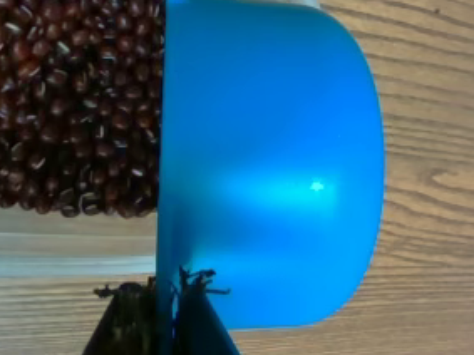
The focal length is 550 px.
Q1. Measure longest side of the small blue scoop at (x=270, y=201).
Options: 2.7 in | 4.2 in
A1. 2.7 in

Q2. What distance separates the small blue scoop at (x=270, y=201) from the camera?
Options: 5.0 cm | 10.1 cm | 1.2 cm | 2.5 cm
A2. 10.1 cm

